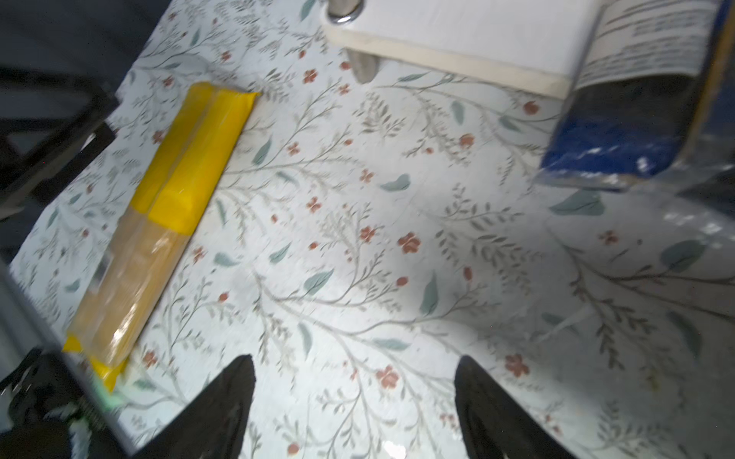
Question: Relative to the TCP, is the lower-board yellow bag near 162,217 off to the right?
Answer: No.

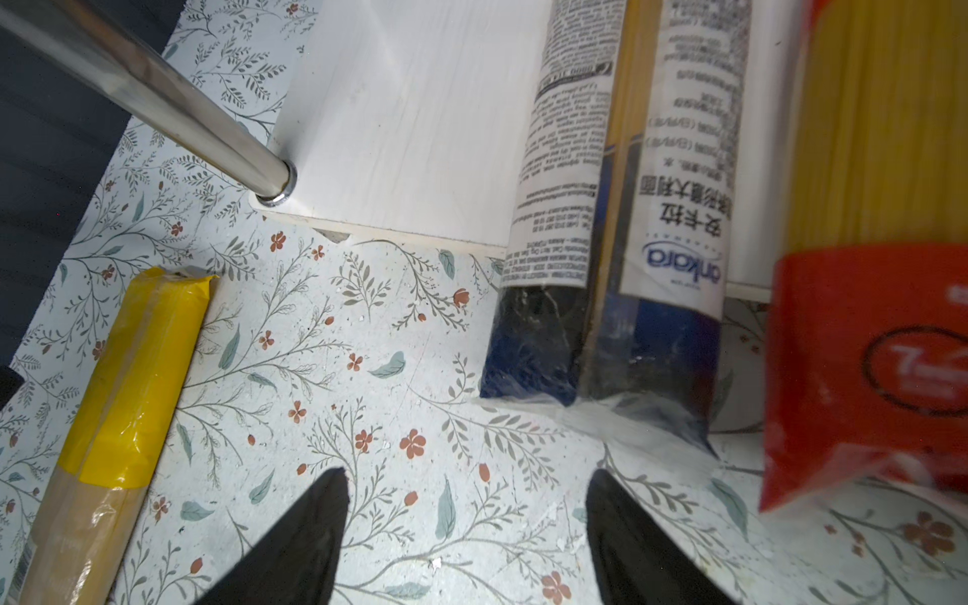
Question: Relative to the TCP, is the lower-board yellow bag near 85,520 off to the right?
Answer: No.

